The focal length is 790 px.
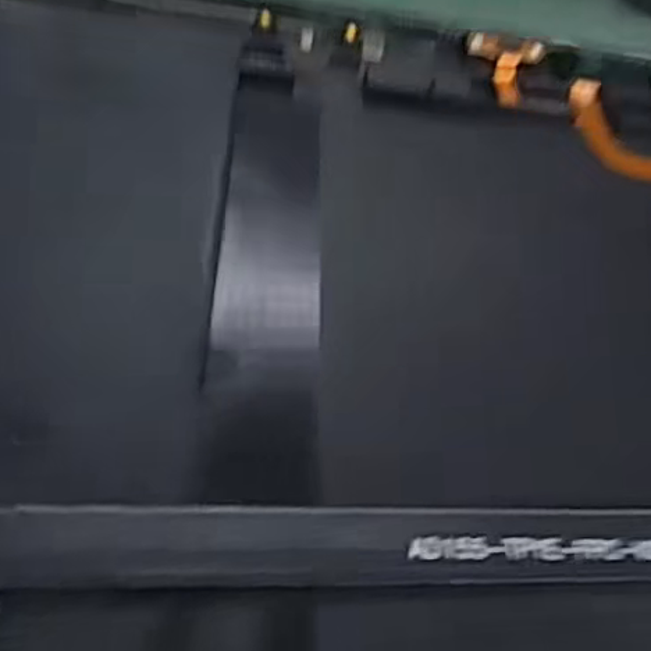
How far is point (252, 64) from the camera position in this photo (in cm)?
12.4

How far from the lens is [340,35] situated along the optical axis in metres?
0.132

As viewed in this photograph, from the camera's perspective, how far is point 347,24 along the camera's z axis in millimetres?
130

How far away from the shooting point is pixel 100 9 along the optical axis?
0.416 ft

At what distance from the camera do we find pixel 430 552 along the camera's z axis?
0.080 m
